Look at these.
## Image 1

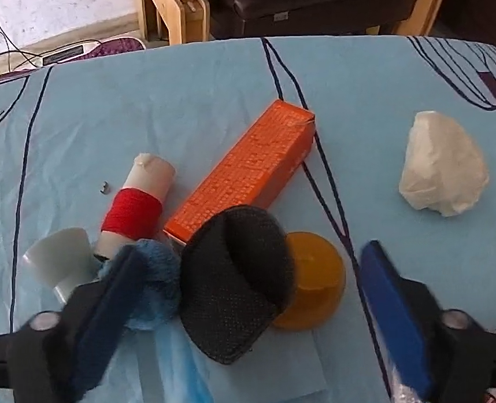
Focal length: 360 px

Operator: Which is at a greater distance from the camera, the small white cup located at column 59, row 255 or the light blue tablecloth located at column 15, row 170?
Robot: The light blue tablecloth
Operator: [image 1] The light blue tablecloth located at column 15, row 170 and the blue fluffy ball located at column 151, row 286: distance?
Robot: About 118 millimetres
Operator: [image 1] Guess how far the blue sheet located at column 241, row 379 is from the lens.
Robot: About 125 millimetres
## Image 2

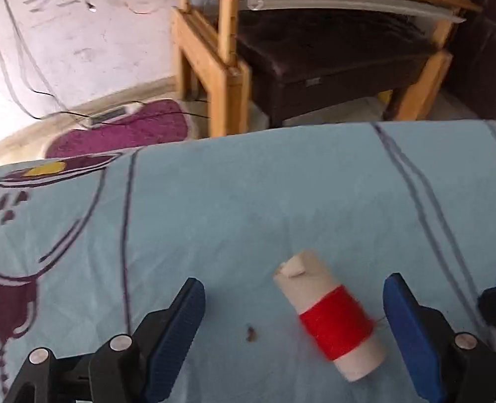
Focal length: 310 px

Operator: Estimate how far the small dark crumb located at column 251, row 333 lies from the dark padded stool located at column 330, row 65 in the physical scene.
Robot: About 879 millimetres
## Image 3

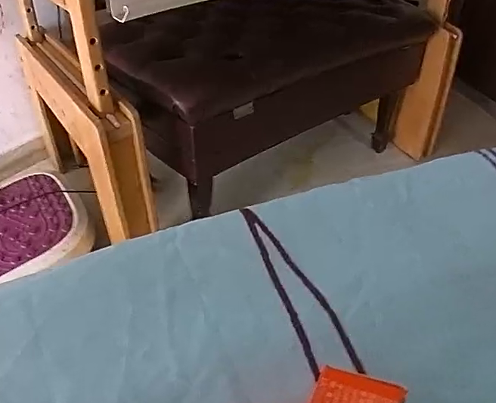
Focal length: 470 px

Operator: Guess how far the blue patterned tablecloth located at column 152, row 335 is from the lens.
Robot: About 141 millimetres
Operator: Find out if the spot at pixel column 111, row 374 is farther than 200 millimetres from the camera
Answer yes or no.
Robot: No
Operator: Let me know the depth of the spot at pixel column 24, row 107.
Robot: About 1273 millimetres
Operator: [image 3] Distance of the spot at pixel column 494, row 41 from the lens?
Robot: About 1619 millimetres
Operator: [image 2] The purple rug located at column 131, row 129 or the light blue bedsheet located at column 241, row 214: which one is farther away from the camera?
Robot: The purple rug
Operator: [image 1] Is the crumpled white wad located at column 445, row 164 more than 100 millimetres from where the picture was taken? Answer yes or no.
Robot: Yes
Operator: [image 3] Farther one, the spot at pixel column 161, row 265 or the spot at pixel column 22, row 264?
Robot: The spot at pixel column 22, row 264
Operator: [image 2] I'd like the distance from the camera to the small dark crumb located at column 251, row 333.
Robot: About 114 millimetres
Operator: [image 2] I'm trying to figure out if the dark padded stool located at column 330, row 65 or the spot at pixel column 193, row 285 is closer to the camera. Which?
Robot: The spot at pixel column 193, row 285
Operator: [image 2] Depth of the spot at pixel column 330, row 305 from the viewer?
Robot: About 102 millimetres
